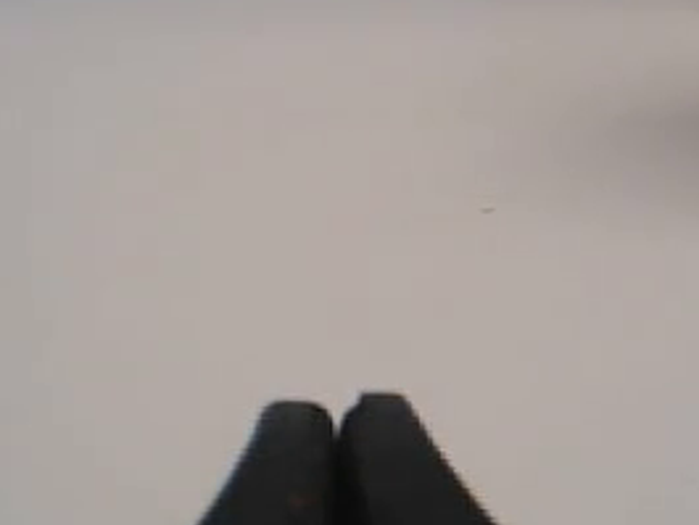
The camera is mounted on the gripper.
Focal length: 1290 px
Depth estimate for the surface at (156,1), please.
Relative to the camera, the surface at (156,1) sits at a depth of 59.7 cm.
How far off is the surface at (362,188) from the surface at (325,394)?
The segment joining the surface at (325,394) and the surface at (362,188) has a length of 10.7 cm.
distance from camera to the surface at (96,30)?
Relative to the camera, the surface at (96,30) sits at a depth of 57.4 cm.
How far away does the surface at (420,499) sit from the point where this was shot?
Looking through the camera, the surface at (420,499) is about 10.1 cm away.
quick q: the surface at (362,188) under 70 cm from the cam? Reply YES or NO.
YES
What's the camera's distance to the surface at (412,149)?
The surface at (412,149) is at a depth of 48.7 cm.
